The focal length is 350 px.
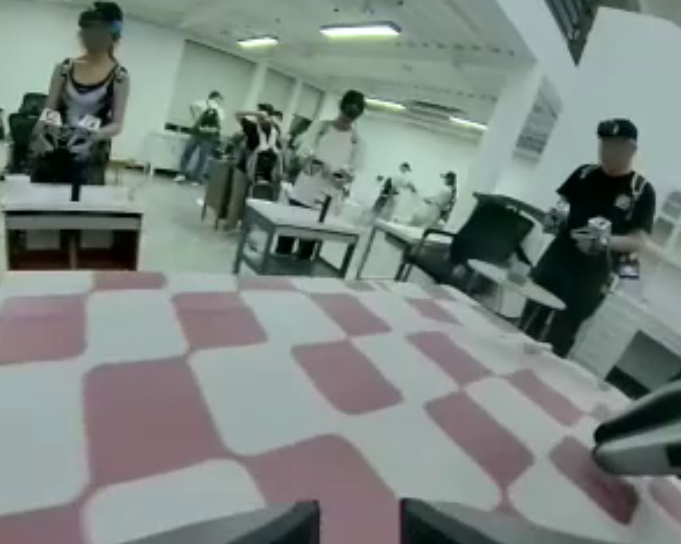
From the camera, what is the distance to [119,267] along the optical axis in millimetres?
1672

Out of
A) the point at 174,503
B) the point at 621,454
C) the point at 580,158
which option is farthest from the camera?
the point at 580,158

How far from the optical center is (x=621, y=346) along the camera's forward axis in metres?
2.597

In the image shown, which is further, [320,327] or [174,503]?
[320,327]

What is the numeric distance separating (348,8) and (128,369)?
4.707 meters

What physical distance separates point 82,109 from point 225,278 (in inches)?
71.20

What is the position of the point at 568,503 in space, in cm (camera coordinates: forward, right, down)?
(17.6, 15.5, 15.3)

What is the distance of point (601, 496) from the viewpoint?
0.614 ft

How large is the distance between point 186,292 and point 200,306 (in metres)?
0.026

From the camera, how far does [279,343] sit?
26.5 centimetres

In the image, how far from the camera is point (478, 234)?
2.513 metres

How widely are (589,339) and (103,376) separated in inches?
143.63

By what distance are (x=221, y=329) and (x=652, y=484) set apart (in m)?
0.403

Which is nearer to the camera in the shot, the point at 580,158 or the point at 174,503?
the point at 174,503

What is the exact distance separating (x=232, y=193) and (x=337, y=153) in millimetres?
1855

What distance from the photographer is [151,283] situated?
0.292 metres

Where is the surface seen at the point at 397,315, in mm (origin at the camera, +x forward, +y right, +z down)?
(391, 64, 49)

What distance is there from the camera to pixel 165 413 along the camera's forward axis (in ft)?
0.547

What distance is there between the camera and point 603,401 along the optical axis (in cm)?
34.0

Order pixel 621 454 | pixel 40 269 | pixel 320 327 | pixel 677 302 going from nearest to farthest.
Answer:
pixel 621 454
pixel 320 327
pixel 40 269
pixel 677 302

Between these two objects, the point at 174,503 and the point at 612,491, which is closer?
the point at 174,503

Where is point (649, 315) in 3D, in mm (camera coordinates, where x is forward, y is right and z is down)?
(2547, 2846, 300)

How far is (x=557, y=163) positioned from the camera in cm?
340.5
